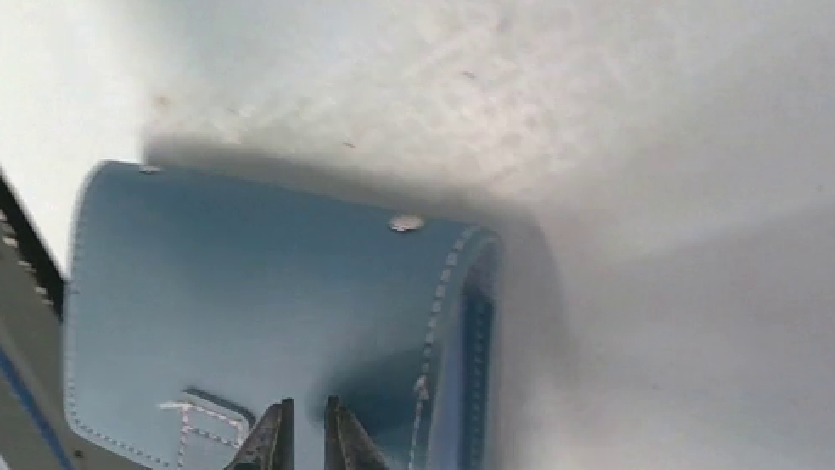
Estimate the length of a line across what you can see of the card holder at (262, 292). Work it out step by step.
Real size ~ 10.5 cm
Edges: (65, 320), (487, 400)
Apparent size = sqrt((487 - 65)**2 + (400 - 320)**2) = 430 px
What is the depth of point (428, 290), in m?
0.14
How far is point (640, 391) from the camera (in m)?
0.14
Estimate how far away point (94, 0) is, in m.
0.18
